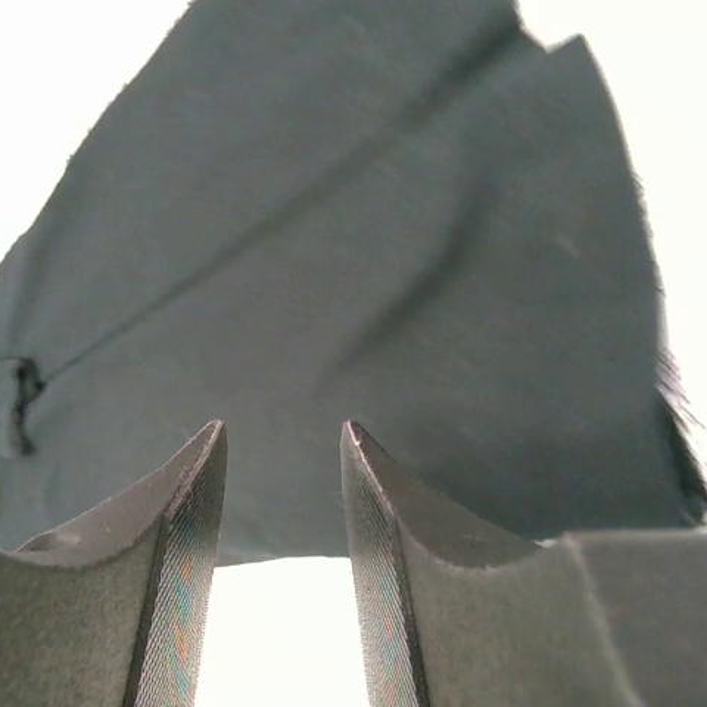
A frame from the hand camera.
Prompt: Looking at this photo, what's the depth of the black cloth at (361, 265) in inches? Just the number.
Response: 7.8

Prompt: With a tolerance of 0.57 in, is the gripper pointed at the black cloth at (361, 265)? True or false?
Response: False.

